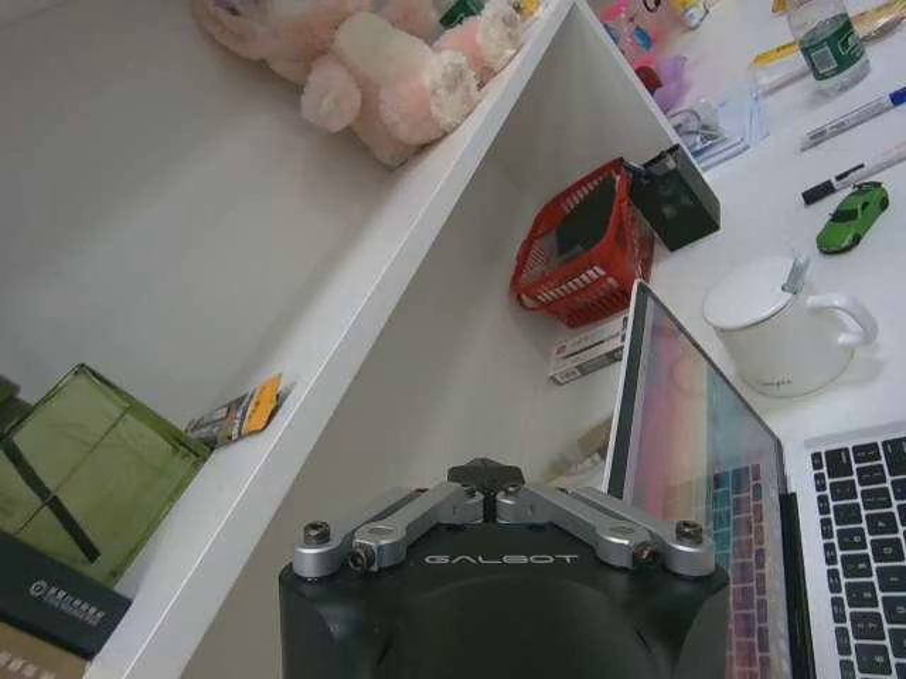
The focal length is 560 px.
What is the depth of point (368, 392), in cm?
59.6
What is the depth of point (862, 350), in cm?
47.1
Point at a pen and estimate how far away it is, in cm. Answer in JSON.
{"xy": [872, 109], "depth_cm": 66.1}
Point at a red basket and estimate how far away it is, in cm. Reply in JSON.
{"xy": [586, 289], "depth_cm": 75.0}
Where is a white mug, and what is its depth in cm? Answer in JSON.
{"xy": [787, 340], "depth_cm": 45.2}
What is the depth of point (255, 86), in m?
0.625
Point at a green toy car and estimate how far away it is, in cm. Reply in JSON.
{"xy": [864, 205], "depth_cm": 55.2}
